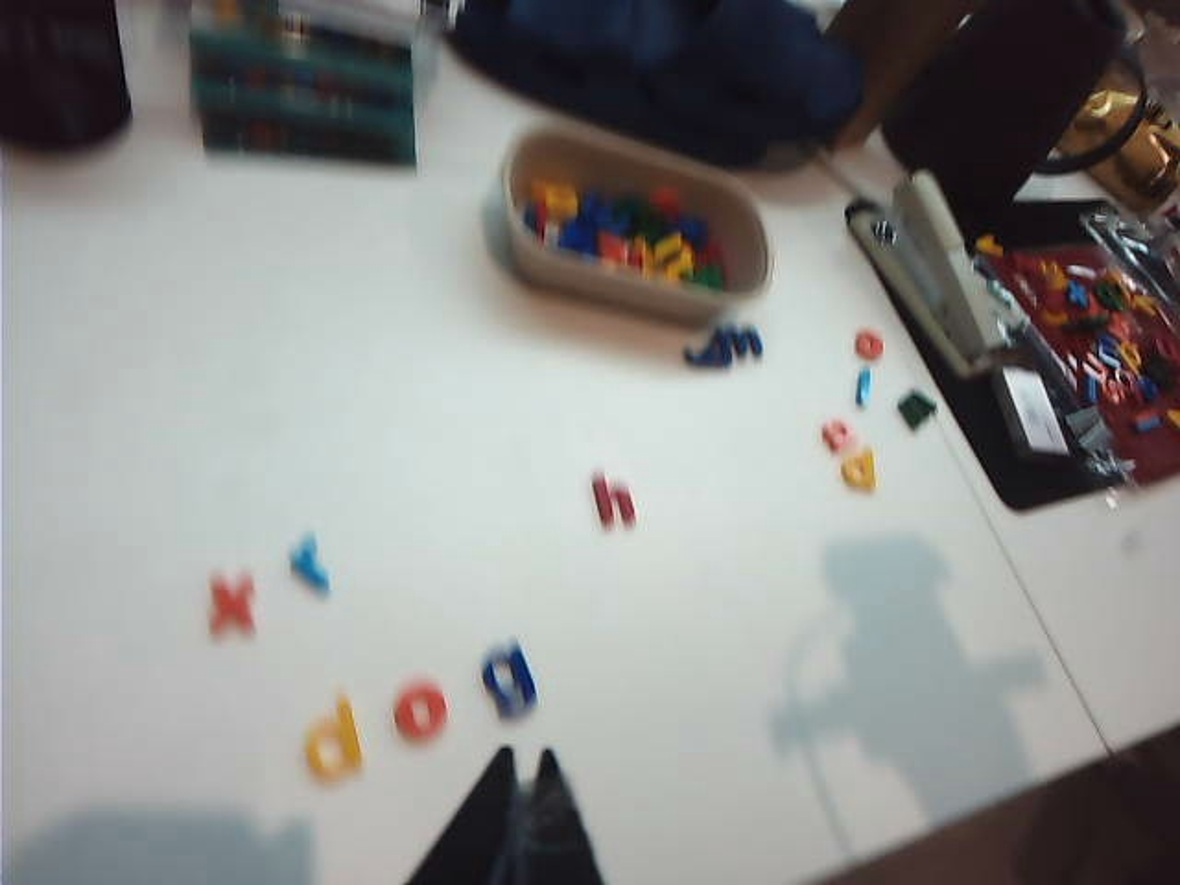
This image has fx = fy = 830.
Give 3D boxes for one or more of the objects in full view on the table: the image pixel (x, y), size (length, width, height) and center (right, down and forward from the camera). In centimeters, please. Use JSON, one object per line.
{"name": "beige plastic bin", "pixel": [611, 165], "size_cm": [18.6, 11.8, 4.6], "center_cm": [3.0, -14.1, 57.3]}

